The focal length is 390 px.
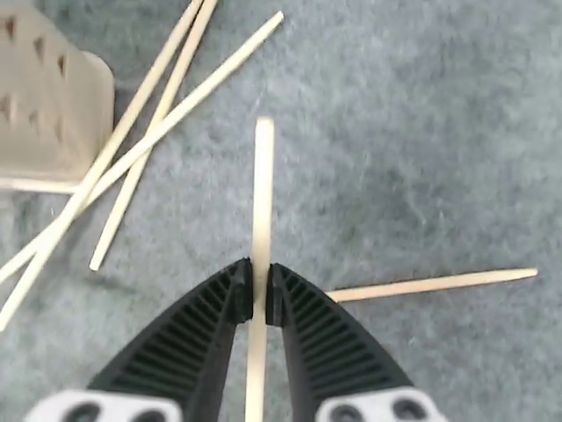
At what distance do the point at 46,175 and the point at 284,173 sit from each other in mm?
109

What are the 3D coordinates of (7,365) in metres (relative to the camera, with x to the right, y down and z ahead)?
(-0.144, 0.078, 0.201)

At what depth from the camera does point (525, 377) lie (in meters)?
0.208

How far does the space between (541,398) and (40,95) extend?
272mm

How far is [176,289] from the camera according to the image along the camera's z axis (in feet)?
0.671

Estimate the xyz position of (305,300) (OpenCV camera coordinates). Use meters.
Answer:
(0.004, 0.025, 0.112)

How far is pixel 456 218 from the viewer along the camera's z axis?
20.9 centimetres

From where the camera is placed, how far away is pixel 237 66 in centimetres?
20.9

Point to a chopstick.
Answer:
(262, 176)

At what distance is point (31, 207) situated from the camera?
0.203 meters

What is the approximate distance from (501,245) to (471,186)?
0.114 ft

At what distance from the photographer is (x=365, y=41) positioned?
0.691 feet

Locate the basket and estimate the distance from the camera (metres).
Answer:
(54, 106), 0.156 metres

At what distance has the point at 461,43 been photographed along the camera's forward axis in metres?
0.212

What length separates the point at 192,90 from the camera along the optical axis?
8.20 inches

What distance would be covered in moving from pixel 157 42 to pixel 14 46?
0.289ft
